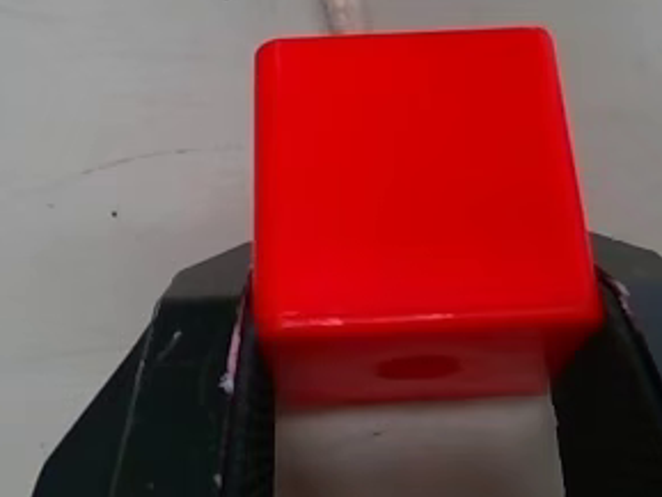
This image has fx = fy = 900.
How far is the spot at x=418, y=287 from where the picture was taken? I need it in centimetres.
7.3

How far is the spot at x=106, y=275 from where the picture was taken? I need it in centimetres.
10.1

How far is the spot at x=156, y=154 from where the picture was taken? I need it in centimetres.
10.6

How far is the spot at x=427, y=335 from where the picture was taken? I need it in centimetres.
7.3

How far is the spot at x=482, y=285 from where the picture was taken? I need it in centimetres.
7.3

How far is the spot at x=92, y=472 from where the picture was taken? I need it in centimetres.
6.4

